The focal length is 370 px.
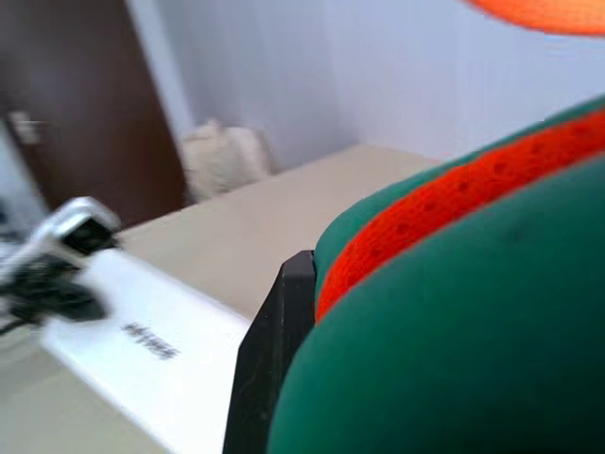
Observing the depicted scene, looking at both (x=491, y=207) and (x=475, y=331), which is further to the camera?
(x=491, y=207)

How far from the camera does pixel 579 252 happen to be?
66 millimetres

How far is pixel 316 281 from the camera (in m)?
0.087

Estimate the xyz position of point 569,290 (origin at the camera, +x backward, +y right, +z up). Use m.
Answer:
(-0.062, 0.046, -0.011)

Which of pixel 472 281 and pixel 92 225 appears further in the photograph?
pixel 92 225

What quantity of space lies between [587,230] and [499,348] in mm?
29

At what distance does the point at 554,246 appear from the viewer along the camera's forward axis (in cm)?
6.6

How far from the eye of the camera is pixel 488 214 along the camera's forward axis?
8.1 centimetres

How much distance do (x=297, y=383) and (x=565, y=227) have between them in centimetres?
5.8

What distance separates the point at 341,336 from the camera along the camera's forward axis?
2.85 inches

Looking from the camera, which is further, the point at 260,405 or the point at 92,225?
the point at 92,225

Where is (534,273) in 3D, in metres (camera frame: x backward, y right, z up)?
(-0.063, 0.041, -0.008)

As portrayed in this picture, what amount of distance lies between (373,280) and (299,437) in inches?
1.34

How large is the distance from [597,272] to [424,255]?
0.097ft

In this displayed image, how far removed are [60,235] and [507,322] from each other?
35.7cm

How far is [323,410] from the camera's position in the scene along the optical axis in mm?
65

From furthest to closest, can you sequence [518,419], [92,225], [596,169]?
[92,225] > [596,169] > [518,419]

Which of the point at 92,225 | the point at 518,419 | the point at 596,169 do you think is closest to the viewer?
the point at 518,419

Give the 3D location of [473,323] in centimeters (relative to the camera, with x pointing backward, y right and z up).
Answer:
(-6.1, 2.9, -1.6)

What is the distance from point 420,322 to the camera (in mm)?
65

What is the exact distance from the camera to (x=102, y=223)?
33.6cm

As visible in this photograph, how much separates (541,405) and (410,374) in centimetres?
1.8

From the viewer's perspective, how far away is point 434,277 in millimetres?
71
